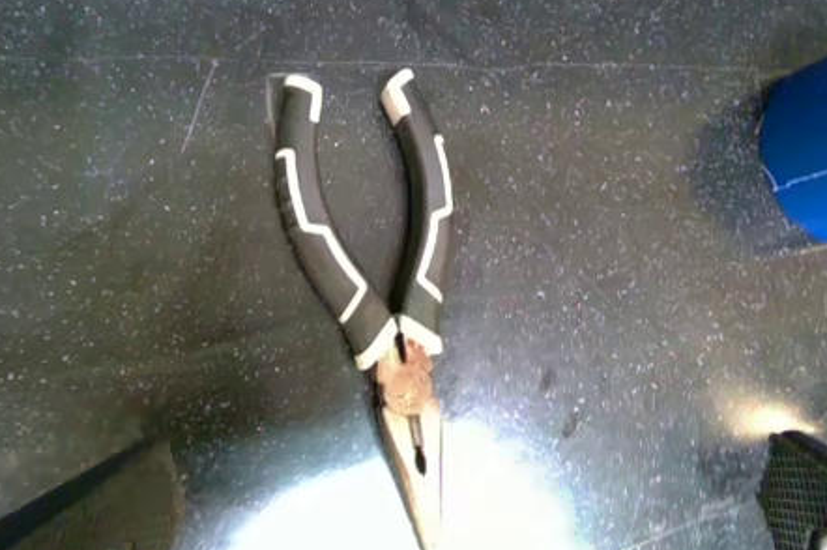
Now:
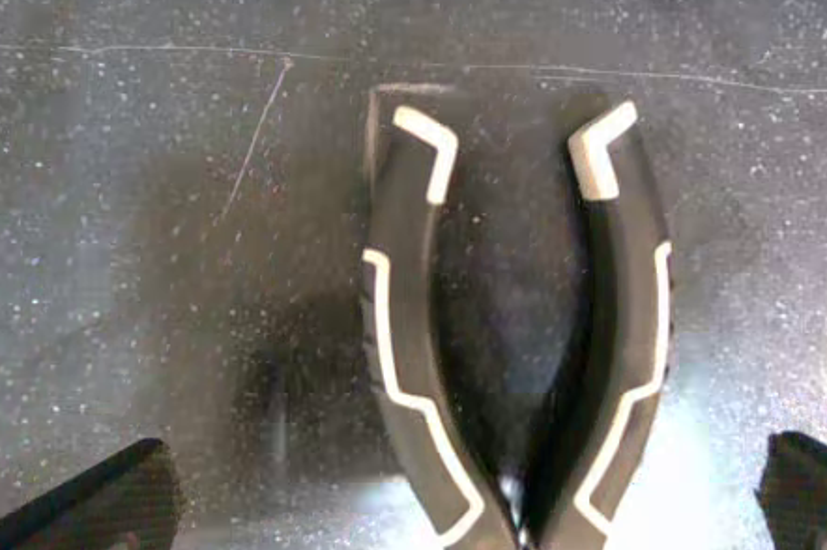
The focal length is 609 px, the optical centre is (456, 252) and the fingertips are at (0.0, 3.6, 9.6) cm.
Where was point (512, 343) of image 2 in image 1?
[367, 212]
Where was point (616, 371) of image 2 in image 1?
[427, 205]
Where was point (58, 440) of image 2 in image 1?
[76, 304]
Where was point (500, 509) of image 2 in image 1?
[376, 294]
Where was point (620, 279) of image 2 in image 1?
[419, 157]
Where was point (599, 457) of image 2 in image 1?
[426, 251]
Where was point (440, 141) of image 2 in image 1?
[312, 89]
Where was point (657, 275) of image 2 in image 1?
[438, 152]
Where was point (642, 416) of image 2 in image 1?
[445, 227]
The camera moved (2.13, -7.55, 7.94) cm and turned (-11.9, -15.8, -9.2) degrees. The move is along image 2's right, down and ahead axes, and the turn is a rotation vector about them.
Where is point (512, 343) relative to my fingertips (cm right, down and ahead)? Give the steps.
Same point in image 1: (367, 212)
Lens distortion: small
With the camera's turn undone = (367, 212) rotated by (11.9, 15.8, 9.2) degrees = (554, 80)
Disparity in y = 80 - 343 = -263 px
Pixels from centre = 80 - 252 = -172 px
Depth = (focal length * move down - pixels from centre * move ahead) / disparity = (609 * (-7.55) - (-172) * 7.94) / (-263) = (-4597.95 - (-1365.68)) / (-263) = -3232.27 / (-263) = 12.3 cm
Right of the camera = (x - centre x) * depth / focal length = (512 - 456) * 12.3 / 609 = 1.1 cm
Down from the camera = (y - centre y) * depth / focal length = (343 - 252) * 12.3 / 609 = 1.8 cm
From the fingertips = (right, down, depth) - fingertips = (1.1, 1.8, 12.3) - (0.0, 3.6, 9.6) = (1.1, -1.8, 2.7) cm
Would closing now pinch that exact spot? no
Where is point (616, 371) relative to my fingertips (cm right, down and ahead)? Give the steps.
Same point in image 1: (427, 205)
Lens distortion: small
With the camera's turn undone = (427, 205) rotated by (11.9, 15.8, 9.2) degrees = (619, 80)
Disparity in y = 80 - 371 = -291 px
Pixels from centre = 80 - 252 = -172 px
Depth = (focal length * move down - pixels from centre * move ahead) / disparity = (609 * (-7.55) - (-172) * 7.94) / (-291) = (-4597.95 - (-1365.68)) / (-291) = -3232.27 / (-291) = 11.1 cm
Right of the camera = (x - centre x) * depth / focal length = (616 - 456) * 11.1 / 609 = 2.9 cm
Down from the camera = (y - centre y) * depth / focal length = (371 - 252) * 11.1 / 609 = 2.2 cm
From the fingertips = (right, down, depth) - fingertips = (2.9, 2.2, 11.1) - (0.0, 3.6, 9.6) = (2.9, -1.4, 1.5) cm
Would closing now pinch that exact spot? no
